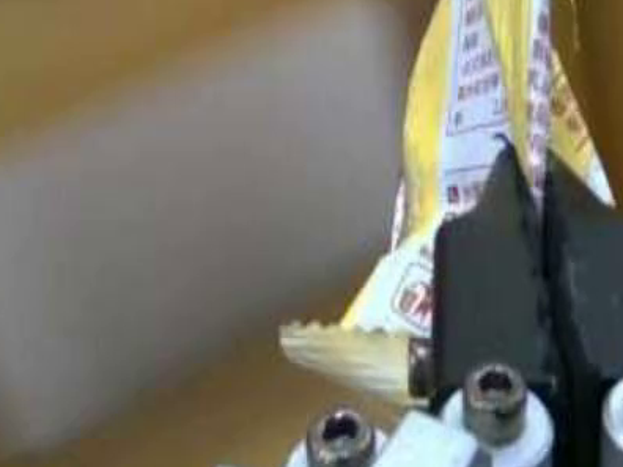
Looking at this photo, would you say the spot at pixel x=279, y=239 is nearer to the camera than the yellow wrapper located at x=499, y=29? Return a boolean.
False

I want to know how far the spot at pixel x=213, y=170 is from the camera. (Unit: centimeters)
106.9 cm

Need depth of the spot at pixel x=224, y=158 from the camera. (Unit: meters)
1.071 m

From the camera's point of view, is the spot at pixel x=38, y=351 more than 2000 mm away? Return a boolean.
False

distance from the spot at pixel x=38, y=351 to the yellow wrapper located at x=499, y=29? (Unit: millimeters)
988 mm

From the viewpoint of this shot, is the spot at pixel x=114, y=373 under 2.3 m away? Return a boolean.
True

